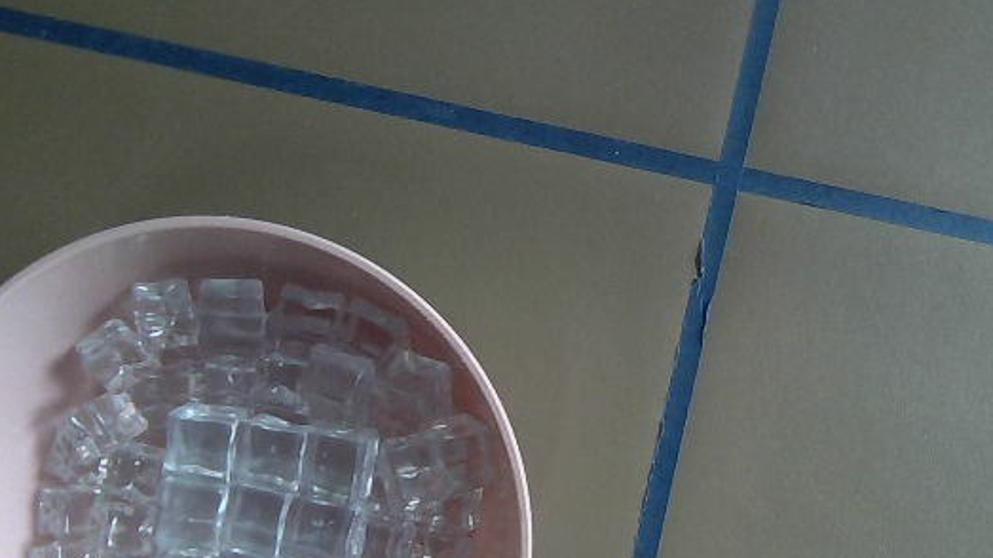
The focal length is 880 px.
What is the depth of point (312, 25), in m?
0.363
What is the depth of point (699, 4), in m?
0.364
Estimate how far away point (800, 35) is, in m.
0.365
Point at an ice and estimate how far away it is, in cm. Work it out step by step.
Pixel: (164, 319)
Edge pixels: (157, 281), (170, 346)
Size in pixels = √((170 - 157)² + (346 - 281)²) = 66 px
Real size ≈ 2.4 cm
Distance from the camera = focal length · real size / size in pixels = 880 · 2.4 / 66 = 32.0 cm
